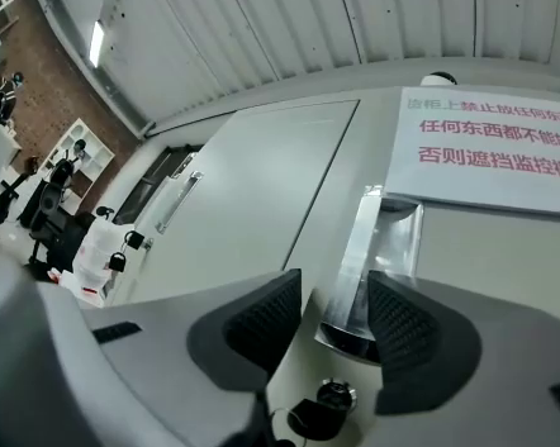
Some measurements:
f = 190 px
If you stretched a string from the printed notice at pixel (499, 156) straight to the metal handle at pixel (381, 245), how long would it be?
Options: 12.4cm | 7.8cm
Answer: 12.4cm
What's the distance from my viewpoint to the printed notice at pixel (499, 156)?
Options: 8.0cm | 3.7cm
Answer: 8.0cm
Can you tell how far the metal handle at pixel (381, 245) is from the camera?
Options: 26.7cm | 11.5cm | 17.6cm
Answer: 11.5cm
